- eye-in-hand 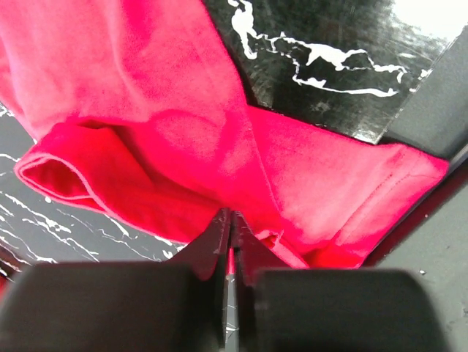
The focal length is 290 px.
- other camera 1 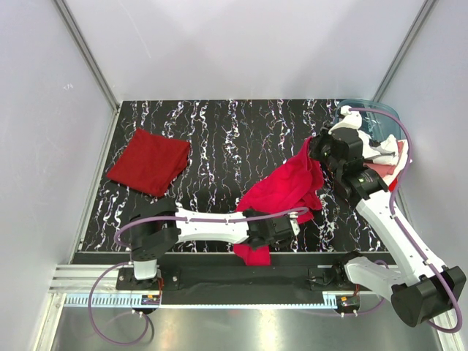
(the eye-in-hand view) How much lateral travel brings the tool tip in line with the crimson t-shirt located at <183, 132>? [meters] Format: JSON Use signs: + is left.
{"left_m": 0.025}
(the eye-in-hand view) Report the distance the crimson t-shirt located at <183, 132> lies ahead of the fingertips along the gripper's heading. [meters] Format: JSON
{"answer_m": 0.033}
